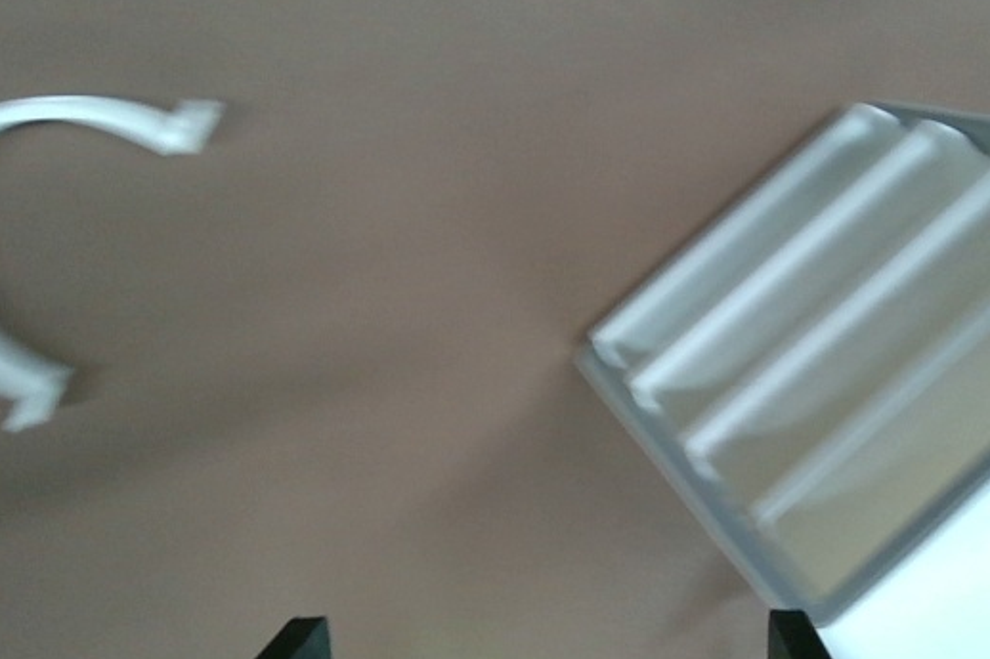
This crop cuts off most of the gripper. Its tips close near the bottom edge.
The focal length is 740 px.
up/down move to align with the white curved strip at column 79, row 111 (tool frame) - Up by 0.160 m.
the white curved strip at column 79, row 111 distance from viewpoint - 0.359 m.
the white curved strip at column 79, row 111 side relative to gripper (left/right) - Left.
